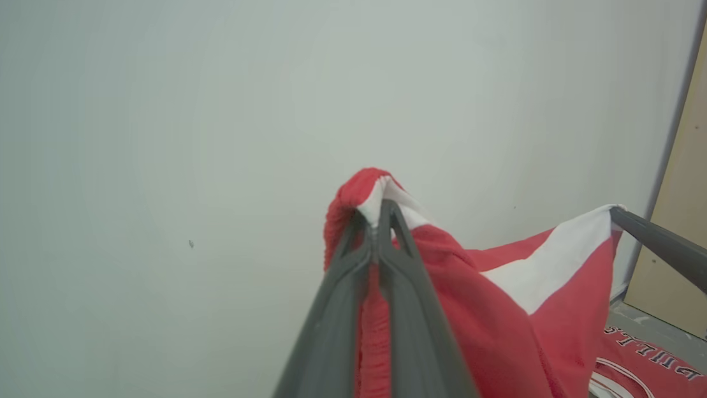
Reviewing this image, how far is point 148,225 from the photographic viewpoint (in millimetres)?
315

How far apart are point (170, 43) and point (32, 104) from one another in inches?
4.87

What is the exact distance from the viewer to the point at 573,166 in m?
0.713

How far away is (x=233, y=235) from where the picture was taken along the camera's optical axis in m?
0.358

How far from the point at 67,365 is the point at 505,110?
0.698 m

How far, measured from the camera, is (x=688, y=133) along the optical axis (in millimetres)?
942

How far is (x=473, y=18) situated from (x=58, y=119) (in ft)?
1.739

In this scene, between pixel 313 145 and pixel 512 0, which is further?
pixel 512 0

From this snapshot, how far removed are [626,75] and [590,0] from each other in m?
0.287

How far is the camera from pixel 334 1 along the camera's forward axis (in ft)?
1.187

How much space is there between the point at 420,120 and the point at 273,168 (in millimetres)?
231

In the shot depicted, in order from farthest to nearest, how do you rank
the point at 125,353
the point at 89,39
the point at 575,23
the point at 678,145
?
the point at 678,145 > the point at 575,23 > the point at 125,353 > the point at 89,39

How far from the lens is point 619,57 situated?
0.721 metres

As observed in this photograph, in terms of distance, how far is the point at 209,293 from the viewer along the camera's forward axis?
1.166 ft

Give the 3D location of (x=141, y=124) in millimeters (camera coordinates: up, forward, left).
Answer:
(71, 298, 200)

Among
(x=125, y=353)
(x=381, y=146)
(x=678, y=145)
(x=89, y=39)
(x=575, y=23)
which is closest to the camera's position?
(x=89, y=39)

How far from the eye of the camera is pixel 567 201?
732 mm

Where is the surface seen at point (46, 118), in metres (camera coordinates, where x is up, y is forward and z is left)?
(0.069, 0.262, 0.261)

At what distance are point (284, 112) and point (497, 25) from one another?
395 millimetres

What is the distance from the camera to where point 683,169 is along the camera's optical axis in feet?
3.041

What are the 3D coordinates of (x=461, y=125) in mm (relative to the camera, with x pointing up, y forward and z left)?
(123, 504, -180)

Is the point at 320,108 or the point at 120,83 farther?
the point at 320,108

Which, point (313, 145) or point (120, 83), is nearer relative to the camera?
point (120, 83)
